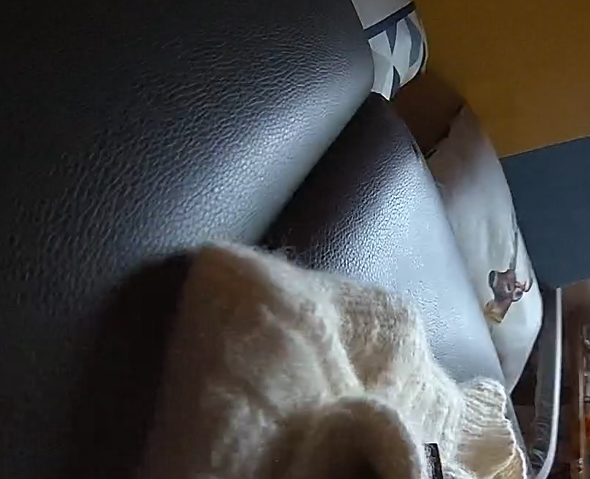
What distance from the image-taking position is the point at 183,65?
0.444 ft

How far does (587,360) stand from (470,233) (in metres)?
0.895

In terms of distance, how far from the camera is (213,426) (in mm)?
91

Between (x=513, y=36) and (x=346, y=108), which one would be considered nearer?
(x=346, y=108)

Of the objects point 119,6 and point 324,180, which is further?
point 324,180

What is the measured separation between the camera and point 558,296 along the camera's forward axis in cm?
91.4

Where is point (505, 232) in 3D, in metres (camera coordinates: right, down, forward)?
(0.340, -0.020, 0.677)

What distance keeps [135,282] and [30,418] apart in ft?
0.142

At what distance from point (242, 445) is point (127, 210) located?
66 mm

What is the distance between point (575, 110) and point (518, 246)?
0.903ft

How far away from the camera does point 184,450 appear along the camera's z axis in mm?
90

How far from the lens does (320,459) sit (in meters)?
0.093

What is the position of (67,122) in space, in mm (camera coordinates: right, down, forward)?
(-59, -32, 102)

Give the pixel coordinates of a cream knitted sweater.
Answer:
[267,380]

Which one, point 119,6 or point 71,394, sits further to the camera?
point 119,6

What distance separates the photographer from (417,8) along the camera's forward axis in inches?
25.16

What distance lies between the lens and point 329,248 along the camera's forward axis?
0.179 meters

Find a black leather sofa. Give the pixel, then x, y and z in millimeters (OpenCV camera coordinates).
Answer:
(70,118), at (-59, -33, 103)

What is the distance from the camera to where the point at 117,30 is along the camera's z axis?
0.116 metres
